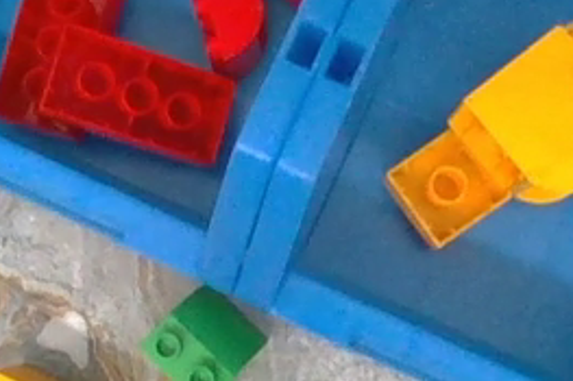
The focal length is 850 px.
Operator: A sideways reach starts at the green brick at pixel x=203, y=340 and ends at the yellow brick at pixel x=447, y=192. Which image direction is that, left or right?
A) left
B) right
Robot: B) right
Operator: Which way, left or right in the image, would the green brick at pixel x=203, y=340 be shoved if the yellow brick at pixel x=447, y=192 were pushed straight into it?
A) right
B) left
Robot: B) left
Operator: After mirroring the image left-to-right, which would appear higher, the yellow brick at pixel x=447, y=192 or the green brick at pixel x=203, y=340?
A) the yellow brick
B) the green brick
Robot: A) the yellow brick
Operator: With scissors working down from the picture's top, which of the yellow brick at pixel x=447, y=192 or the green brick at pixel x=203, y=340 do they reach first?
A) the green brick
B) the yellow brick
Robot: B) the yellow brick
